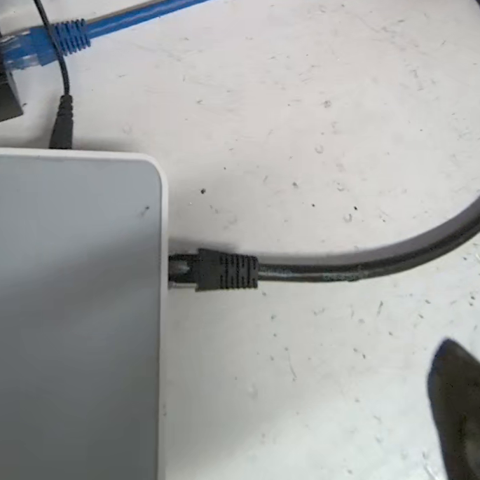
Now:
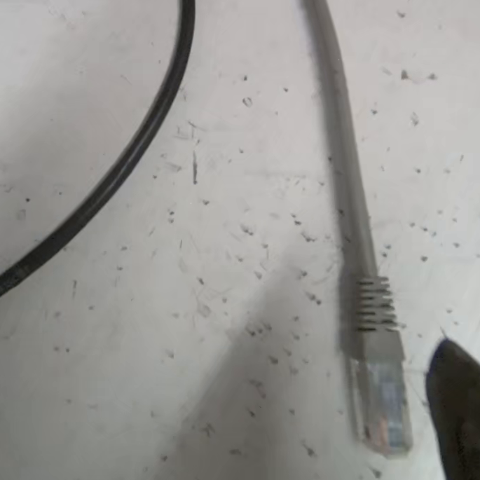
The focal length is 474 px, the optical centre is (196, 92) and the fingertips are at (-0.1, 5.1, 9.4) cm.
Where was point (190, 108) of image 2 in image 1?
out of view
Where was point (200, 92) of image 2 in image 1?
out of view
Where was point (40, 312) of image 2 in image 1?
[347, 311]
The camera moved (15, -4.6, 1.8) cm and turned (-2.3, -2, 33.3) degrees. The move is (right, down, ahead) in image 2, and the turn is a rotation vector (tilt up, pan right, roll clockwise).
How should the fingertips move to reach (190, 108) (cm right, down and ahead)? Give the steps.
Match in image 1: out of view, so can't triangulate
Depth ≈ 18.6 cm
Right of the camera = (x - centre x) · depth / focal length = (190 - 196) · 18.6 / 474 = -0.2 cm
Down from the camera = (y - centre y) · depth / focal length = (108 - 92) · 18.6 / 474 = 0.6 cm
Offset = (right, down, depth) - fingertips = (-0.2, 0.6, 18.6) - (-0.1, 5.1, 9.4) = (-0.1, -4.5, 9.2) cm
Between the fingers? no
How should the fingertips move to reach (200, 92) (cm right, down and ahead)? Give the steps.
Match in image 1: out of view, so can't triangulate
Depth ≈ 18.8 cm
Right of the camera = (x - centre x) · depth / focal length = (200 - 196) · 18.8 / 474 = 0.2 cm
Down from the camera = (y - centre y) · depth / focal length = (92 - 92) · 18.8 / 474 = 0.0 cm
Offset = (right, down, depth) - fingertips = (0.2, 0.0, 18.8) - (-0.1, 5.1, 9.4) = (0.3, -5.1, 9.4) cm
Between the fingers? no
